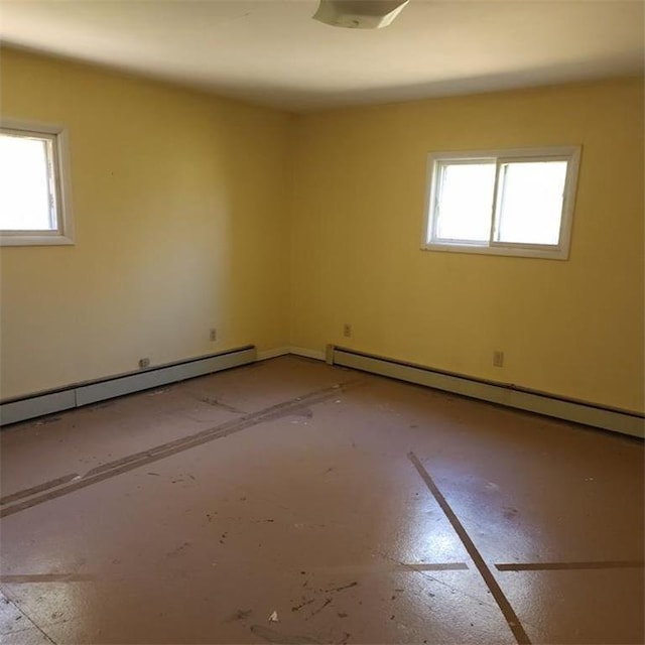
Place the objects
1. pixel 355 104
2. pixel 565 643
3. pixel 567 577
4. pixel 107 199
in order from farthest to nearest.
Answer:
pixel 355 104, pixel 107 199, pixel 567 577, pixel 565 643

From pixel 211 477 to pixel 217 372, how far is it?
198cm

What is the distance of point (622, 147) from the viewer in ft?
11.3

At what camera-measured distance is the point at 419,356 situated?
4.63 metres

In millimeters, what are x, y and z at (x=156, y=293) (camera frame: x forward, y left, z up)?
(4242, 1343, 233)

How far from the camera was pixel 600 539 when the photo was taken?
7.93 ft

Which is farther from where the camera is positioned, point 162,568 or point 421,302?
point 421,302

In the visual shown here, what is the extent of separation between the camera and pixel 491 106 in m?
3.95

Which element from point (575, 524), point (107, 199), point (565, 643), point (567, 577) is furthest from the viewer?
point (107, 199)

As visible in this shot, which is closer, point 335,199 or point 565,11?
point 565,11

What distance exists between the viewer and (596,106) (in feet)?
11.5

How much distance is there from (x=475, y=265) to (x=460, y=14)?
2.12m

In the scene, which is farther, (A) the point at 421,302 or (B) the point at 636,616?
(A) the point at 421,302

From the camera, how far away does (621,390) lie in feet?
11.9

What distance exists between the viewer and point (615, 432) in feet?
11.9

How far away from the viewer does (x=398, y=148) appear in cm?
449

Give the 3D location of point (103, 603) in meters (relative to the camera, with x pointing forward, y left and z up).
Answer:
(1.93, 0.81, -1.03)

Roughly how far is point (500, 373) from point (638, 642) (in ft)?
8.17

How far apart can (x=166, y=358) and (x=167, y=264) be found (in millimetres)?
784

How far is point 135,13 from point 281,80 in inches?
54.3

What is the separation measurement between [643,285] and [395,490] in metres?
2.19

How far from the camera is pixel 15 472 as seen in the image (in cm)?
286

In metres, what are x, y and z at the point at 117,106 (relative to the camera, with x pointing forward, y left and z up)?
(3.75, 1.47, 1.55)
